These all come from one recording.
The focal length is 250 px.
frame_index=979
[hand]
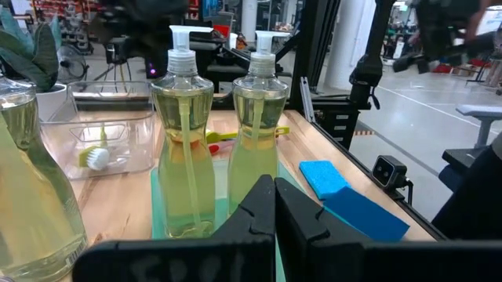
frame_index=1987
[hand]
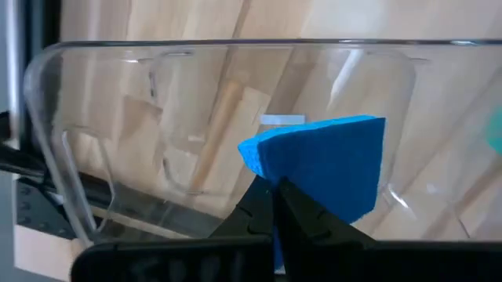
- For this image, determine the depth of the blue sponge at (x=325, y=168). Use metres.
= 0.114
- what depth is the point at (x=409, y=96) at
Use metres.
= 0.231
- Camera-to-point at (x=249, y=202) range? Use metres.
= 0.078
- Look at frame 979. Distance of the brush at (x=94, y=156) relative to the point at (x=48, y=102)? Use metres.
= 0.249
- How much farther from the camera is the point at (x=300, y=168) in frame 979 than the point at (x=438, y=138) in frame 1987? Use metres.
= 0.243
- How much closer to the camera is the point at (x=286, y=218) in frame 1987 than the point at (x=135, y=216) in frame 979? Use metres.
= 0.272
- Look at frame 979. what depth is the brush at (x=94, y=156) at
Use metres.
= 0.419
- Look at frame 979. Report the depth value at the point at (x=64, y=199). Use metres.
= 0.262
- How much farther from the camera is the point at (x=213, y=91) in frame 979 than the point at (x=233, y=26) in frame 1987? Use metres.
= 0.041
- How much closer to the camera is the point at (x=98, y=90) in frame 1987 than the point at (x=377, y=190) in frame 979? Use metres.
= 0.200
